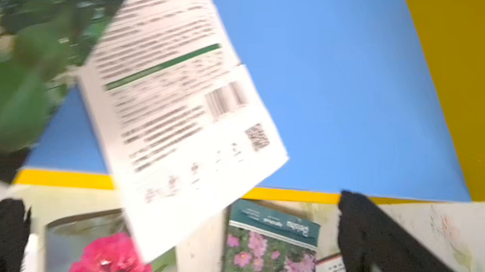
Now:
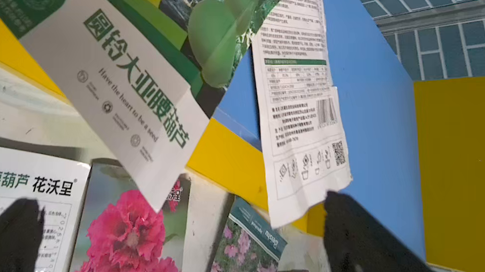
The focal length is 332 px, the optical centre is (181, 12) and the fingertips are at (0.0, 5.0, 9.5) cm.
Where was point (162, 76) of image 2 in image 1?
out of view
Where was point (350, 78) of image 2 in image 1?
[274, 41]
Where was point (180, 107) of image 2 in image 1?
out of view
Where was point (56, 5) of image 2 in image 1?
out of view
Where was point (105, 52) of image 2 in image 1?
out of view
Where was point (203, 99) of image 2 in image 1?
out of view
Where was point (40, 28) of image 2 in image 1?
out of view
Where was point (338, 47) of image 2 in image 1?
[244, 16]
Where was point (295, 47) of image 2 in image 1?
[156, 51]
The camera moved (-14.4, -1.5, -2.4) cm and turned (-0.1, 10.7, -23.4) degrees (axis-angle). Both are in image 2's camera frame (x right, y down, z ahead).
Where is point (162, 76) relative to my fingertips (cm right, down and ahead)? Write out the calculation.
In image 1: out of view, so can't triangulate
Depth: about 13.9 cm
Right of the camera: about -0.8 cm
Down from the camera: about 2.5 cm
From the fingertips = (right, down, depth) - fingertips = (-0.8, 2.5, 13.9) - (0.0, 5.0, 9.5) = (-0.8, -2.5, 4.4) cm
Is that point where the fingertips would close? no
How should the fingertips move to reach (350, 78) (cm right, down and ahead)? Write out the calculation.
In image 1: (274, 41)
Lens distortion: small
Corrected for the turn = (274, 41) rotated by (0.1, -10.7, 23.4) degrees = (193, 61)
Disparity in x = 193 - 350 = -157 px
Pixels from centre = 193 - 181 = 12 px
Depth = (focal length * move right - pixels from centre * move ahead) / disparity = (332 * (-14.4) - 12 * (-2.4)) / (-157) = (-4780.8 - (-28.8)) / (-157) = -4752 / (-157) = 30.3 cm
Right of the camera: about 15.5 cm
Down from the camera: about 5.6 cm
From the fingertips = (right, down, depth) - fingertips = (15.5, 5.6, 30.3) - (0.0, 5.0, 9.5) = (15.5, 0.6, 20.8) cm
Is that point where the fingertips would close? no
